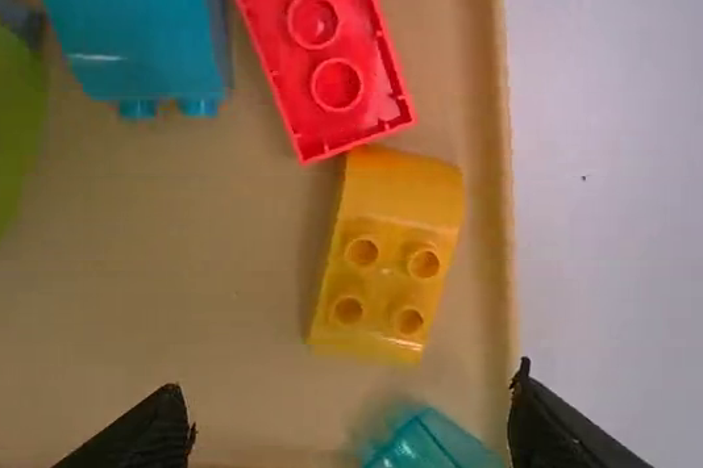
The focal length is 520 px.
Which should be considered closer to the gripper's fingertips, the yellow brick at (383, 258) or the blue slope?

yellow brick

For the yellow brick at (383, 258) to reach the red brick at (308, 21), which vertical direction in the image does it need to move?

up

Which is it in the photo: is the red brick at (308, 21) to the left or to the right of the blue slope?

right

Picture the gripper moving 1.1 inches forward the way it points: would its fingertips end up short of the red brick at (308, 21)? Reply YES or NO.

YES

